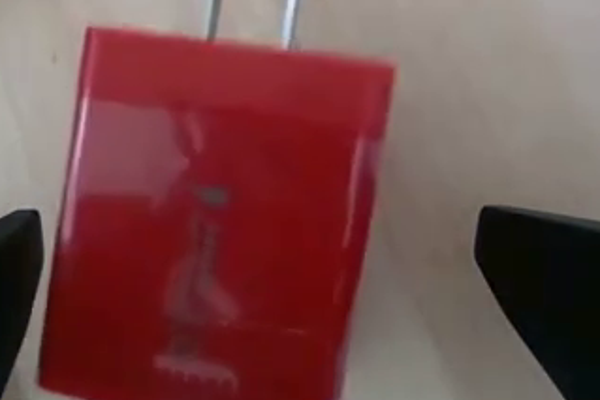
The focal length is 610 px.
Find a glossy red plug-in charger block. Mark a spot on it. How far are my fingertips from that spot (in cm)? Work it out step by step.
Where the fingertips would meet: at (270, 237), depth ≈ 10.9 cm
Glossy red plug-in charger block: at (222, 239), depth ≈ 8.6 cm
Forward = object depth − fingertip depth = 8.6 − 10.9 = -2.3 cm
Right of the fingertips ≈ -0.9 cm
Down from the fingertips ≈ -0.4 cm
Distance = √(forward² + right² + down²) = √((-2.3)² + (-0.9)² + (-0.4)²) = 2.5 cm
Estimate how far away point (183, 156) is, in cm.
8.7
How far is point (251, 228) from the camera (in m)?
0.085
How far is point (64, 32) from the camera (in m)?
0.151
